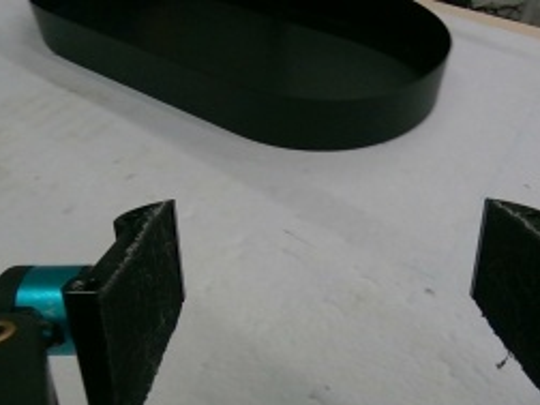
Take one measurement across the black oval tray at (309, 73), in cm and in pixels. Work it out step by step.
Real size ≈ 19.8 cm
Opposite edges: (101, 75), (440, 75)
Size in the image = 440 − 101 = 339 px
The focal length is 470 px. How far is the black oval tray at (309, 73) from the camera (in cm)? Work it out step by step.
Depth = focal length × real size / size in the image = 470 × 19.8 / 339 = 27.5 cm
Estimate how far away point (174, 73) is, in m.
0.247
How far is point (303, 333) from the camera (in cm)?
16.9
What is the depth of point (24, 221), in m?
0.204
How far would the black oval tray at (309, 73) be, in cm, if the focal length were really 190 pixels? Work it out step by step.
Depth = focal length × real size / size in the image = 190 × 19.8 / 339 = 11.1 cm
